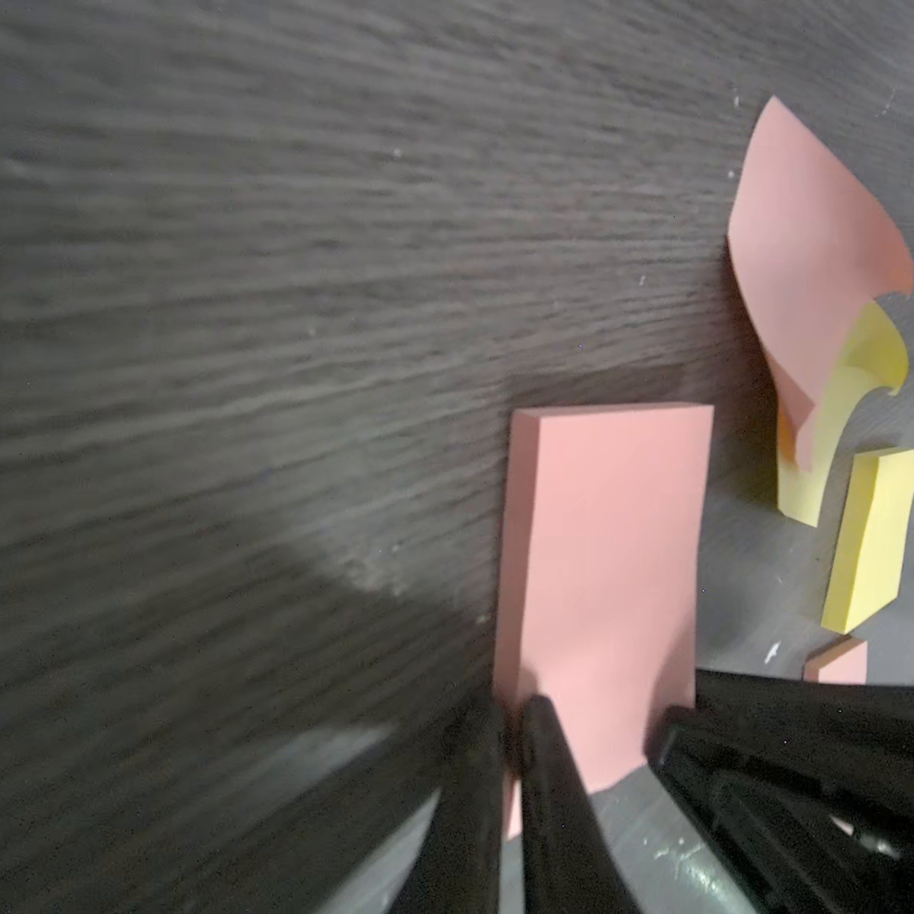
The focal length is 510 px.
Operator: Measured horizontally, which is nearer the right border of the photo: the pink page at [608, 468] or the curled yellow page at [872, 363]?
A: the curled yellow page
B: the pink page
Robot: A
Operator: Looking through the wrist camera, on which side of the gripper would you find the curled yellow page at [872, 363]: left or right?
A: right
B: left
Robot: A
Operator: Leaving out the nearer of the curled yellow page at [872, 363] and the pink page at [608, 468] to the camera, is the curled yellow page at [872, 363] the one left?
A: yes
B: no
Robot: A
